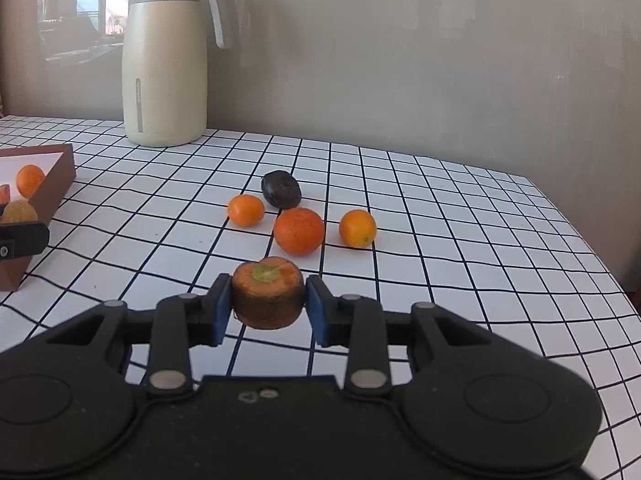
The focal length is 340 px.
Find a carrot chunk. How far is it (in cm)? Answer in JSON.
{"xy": [268, 293], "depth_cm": 13.0}
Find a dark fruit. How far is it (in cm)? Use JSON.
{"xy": [282, 189], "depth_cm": 34.4}
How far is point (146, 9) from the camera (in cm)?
39.4
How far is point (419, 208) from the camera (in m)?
0.374
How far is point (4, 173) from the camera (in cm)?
35.2
